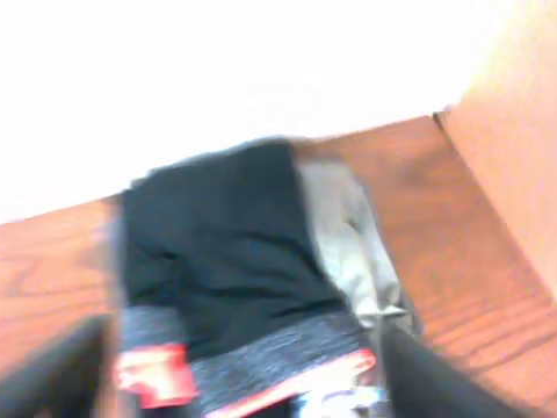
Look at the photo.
From the look of it, pixel (472,148) is 18 inches from the camera.
In the depth comparison of pixel (59,107) and pixel (494,216), the closer one is pixel (59,107).
The distance of pixel (59,107) from pixel (205,308) is about 9 inches.
Of pixel (96,312) and pixel (37,70), the more distant from the viewpoint is pixel (96,312).
The depth of pixel (376,129) is 20 inches.
